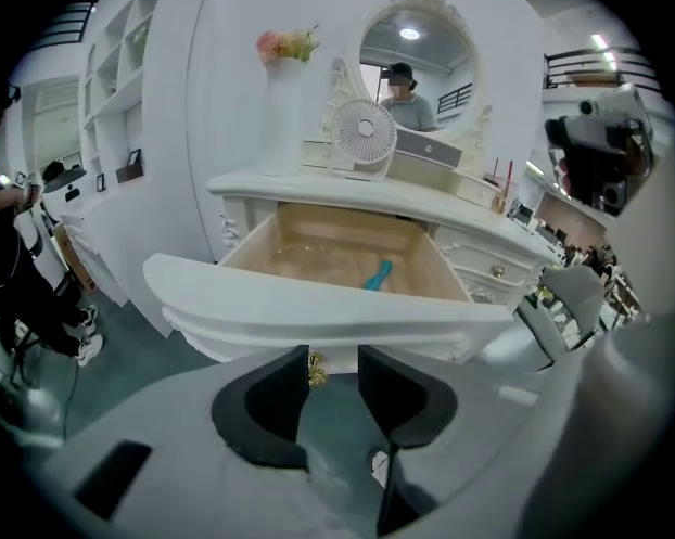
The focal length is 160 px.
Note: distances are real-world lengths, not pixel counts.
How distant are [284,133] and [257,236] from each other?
21.0 centimetres

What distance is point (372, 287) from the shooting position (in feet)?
0.863

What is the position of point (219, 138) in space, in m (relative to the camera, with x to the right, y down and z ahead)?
(-0.541, -0.605, 0.527)

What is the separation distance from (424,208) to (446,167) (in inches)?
12.57

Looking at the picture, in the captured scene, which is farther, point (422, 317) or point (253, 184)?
point (253, 184)

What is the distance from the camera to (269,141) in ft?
0.821

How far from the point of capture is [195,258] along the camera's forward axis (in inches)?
34.16

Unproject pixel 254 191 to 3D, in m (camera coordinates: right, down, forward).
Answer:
(-0.152, -0.143, 0.263)

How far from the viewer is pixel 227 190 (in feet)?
0.878

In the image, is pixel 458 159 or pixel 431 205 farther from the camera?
pixel 458 159

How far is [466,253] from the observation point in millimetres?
321

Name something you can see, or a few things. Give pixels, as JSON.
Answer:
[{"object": "small gold knob", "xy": [315, 368]}]

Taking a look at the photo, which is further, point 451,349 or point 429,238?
point 429,238

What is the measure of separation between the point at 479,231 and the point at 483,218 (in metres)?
0.065

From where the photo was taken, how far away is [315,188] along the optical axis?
0.833 feet

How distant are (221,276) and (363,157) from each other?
34.4 centimetres

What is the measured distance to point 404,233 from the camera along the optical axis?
359mm

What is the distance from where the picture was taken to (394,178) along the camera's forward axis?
0.497 metres
